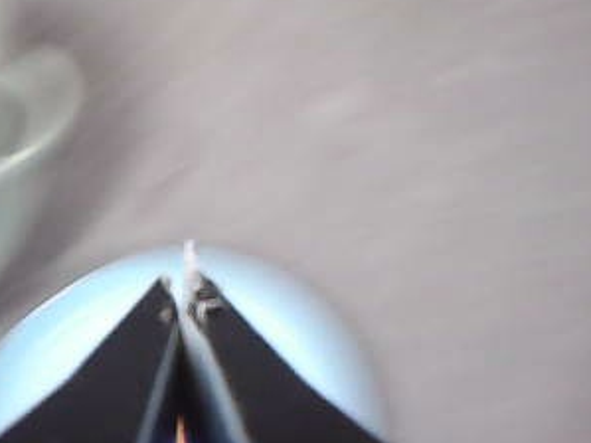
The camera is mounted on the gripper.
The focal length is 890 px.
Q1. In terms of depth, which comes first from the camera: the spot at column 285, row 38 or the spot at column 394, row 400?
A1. Should be the spot at column 394, row 400.

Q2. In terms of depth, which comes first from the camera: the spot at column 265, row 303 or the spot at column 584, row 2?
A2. Should be the spot at column 265, row 303.

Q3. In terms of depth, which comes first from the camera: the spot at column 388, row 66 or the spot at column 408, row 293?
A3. Should be the spot at column 408, row 293.

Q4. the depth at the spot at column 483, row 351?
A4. Maybe 50 centimeters.

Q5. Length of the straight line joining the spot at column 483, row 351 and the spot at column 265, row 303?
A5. Roughly 12 centimeters.

